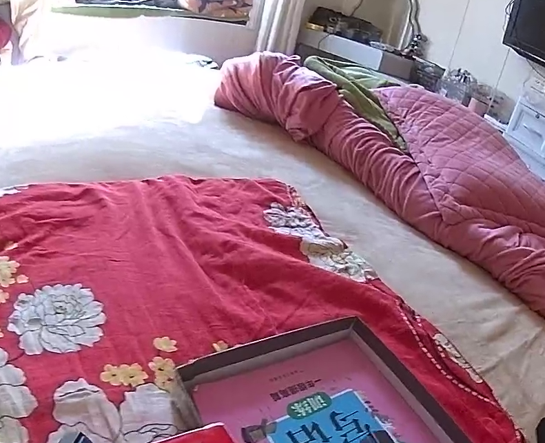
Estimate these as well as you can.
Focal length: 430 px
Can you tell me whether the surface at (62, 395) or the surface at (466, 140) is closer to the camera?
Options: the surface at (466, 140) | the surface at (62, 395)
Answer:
the surface at (62, 395)
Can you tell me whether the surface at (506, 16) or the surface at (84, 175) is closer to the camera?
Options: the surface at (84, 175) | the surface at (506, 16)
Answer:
the surface at (84, 175)
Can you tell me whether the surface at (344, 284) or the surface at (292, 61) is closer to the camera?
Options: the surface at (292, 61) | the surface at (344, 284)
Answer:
the surface at (344, 284)
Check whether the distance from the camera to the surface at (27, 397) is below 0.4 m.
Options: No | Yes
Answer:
Yes
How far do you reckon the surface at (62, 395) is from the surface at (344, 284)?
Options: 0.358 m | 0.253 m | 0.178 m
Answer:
0.358 m
